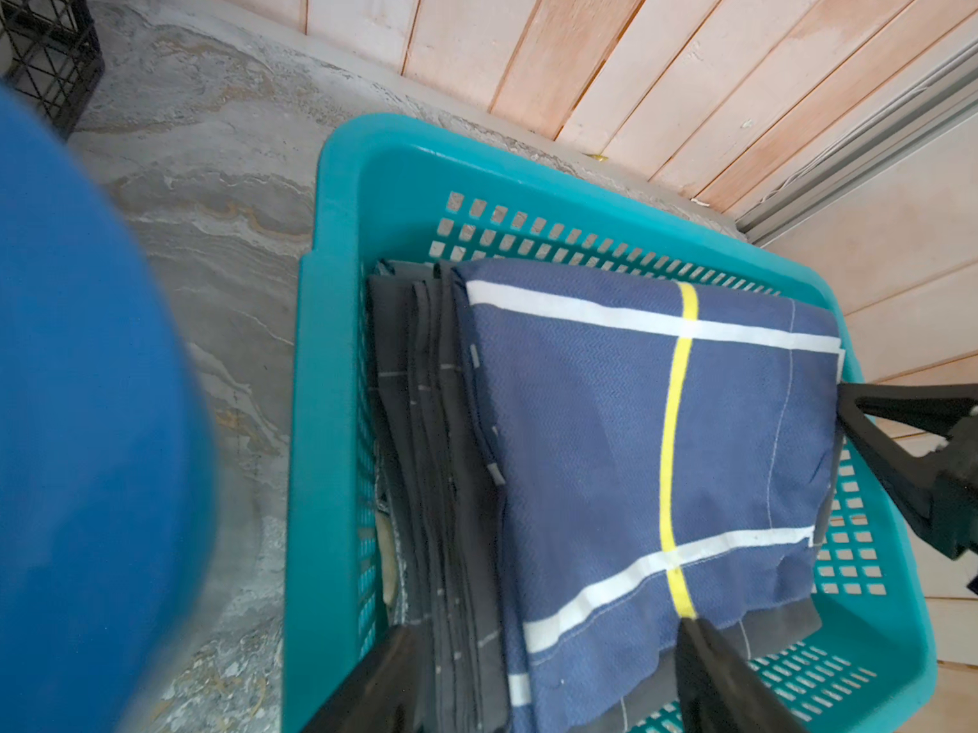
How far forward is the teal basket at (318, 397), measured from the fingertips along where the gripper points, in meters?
0.047 metres.
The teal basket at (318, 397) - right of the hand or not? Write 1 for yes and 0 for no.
0
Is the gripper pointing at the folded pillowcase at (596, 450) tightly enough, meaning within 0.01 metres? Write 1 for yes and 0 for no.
0
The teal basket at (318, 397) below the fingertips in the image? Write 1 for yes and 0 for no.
0.
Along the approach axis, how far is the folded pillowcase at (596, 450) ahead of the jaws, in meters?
0.084 metres.
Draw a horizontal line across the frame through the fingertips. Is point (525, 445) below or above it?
Above.
